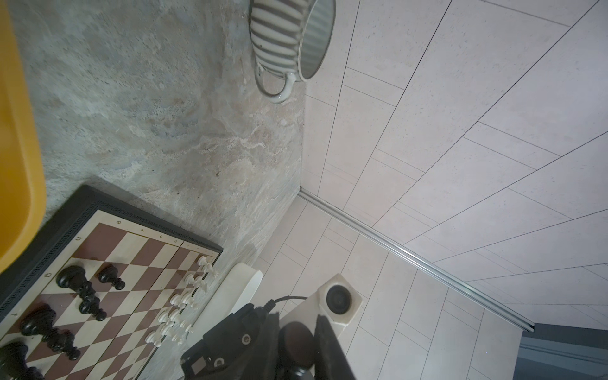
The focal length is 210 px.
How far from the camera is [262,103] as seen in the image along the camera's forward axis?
349 mm

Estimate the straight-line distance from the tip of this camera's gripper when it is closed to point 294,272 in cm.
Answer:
77.3

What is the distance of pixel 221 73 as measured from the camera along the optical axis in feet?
0.81

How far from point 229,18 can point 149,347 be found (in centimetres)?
46.9

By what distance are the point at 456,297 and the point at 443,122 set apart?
720 mm

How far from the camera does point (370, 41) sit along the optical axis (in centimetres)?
36.5

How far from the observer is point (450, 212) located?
0.56 meters

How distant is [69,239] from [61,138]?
7.5 centimetres

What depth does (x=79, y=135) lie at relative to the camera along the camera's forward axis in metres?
0.16

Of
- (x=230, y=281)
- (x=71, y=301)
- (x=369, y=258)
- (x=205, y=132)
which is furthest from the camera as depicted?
(x=369, y=258)

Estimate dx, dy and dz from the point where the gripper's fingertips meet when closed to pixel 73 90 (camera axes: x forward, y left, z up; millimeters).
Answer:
(49, 147, 122)

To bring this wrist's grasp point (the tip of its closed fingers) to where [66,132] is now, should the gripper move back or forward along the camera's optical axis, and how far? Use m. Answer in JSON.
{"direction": "forward", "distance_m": 0.056}

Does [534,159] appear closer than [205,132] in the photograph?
No

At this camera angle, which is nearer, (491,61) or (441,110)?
(491,61)

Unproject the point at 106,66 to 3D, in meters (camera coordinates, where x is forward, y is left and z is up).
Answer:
(0.153, 0.134, 0.092)

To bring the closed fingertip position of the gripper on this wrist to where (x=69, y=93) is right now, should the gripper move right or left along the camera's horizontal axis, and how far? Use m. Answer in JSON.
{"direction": "left", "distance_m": 0.149}

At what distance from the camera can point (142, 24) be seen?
0.16 m

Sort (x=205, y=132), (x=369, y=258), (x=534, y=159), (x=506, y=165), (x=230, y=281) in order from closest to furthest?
(x=205, y=132) < (x=534, y=159) < (x=506, y=165) < (x=230, y=281) < (x=369, y=258)

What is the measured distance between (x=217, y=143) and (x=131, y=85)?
0.411ft

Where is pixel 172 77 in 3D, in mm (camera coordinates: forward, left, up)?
(198, 113, 109)

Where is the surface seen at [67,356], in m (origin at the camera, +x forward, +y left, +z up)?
(0.217, 0.232, -0.147)

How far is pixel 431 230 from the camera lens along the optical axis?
0.68 meters

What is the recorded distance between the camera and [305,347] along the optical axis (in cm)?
7.1

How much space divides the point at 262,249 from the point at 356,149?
46.2 cm

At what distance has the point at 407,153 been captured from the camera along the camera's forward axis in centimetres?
50.0

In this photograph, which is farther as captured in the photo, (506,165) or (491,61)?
(506,165)

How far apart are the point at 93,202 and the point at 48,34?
4.16 inches
